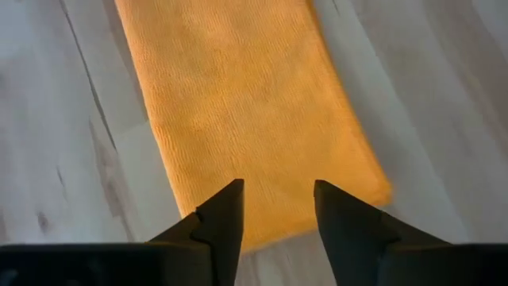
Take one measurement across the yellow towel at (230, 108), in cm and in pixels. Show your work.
Physical span ≈ 14.4 cm
Edges: (155, 134), (335, 73)
Span in the image = sqrt((335 - 155)^2 + (134 - 73)^2) = 190 px
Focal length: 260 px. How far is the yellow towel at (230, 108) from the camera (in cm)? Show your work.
Depth = focal length * physical span / span in the image = 260 * 14.4 / 190 = 19.7 cm
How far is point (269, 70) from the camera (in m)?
0.20
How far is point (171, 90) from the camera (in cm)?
19.9
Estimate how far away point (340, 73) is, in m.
0.20
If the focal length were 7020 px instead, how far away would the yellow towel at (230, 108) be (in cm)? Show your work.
Depth = focal length * physical span / span in the image = 7020 * 14.4 / 190 = 532.0 cm
